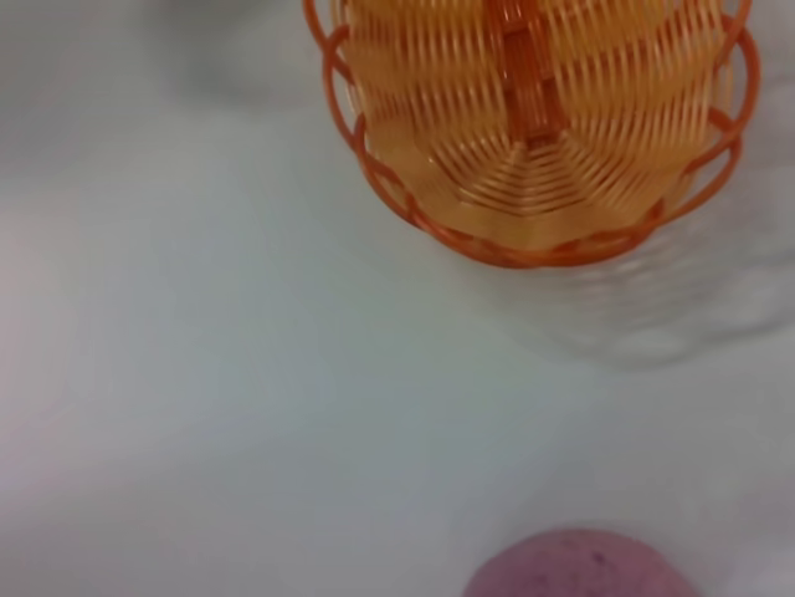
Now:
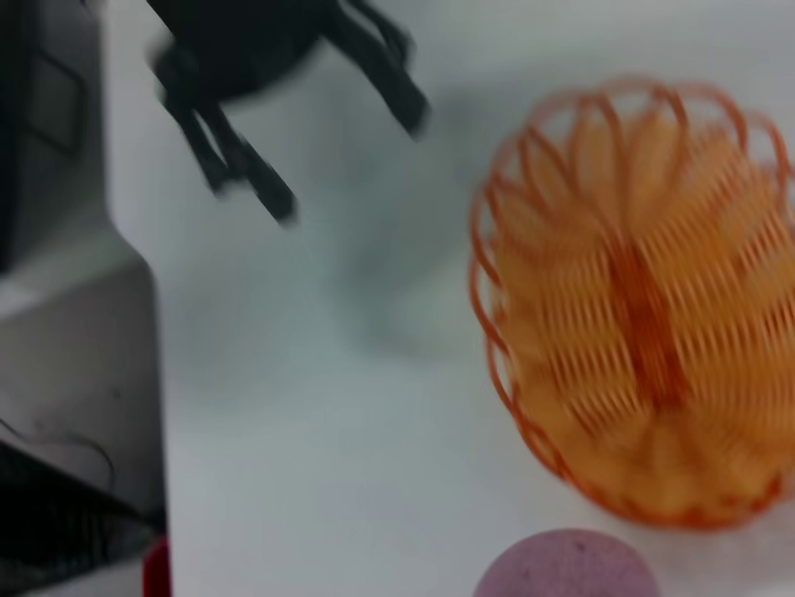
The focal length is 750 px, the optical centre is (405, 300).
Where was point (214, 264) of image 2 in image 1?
out of view
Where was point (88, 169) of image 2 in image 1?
out of view
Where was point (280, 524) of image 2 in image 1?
[92, 303]
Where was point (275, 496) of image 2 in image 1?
[83, 272]
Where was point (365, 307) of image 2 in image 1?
[184, 42]
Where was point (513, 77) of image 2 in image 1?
out of view
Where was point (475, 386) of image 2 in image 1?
[321, 132]
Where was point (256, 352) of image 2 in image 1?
[48, 103]
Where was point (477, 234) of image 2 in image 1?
out of view
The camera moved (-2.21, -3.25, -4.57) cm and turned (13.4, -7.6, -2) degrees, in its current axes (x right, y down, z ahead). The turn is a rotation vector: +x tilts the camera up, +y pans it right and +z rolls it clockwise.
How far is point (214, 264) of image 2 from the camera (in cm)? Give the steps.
In image 1: out of view, so can't triangulate
Depth ≈ 38.9 cm
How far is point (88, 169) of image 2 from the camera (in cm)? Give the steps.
In image 1: out of view, so can't triangulate
Depth ≈ 76.0 cm
